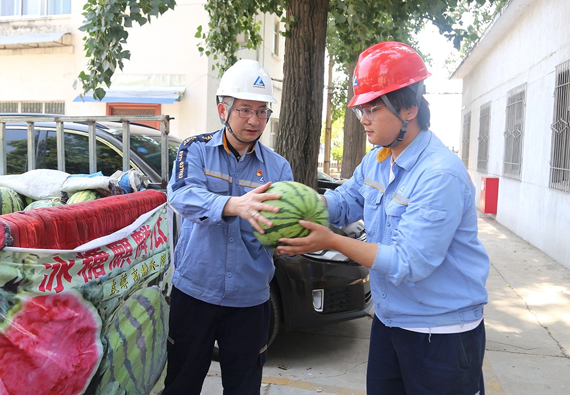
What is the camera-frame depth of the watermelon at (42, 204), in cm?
317.9
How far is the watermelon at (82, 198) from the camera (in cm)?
353.7
